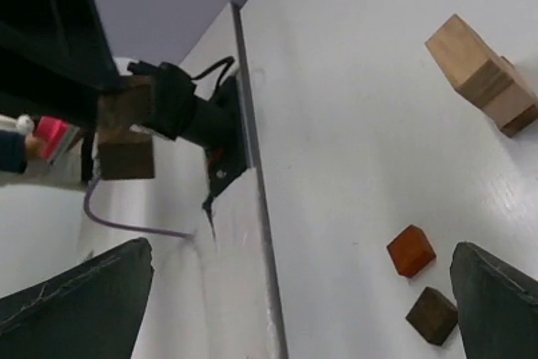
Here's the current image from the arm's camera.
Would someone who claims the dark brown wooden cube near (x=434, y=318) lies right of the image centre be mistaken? no
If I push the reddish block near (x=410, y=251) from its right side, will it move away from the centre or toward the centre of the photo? toward the centre
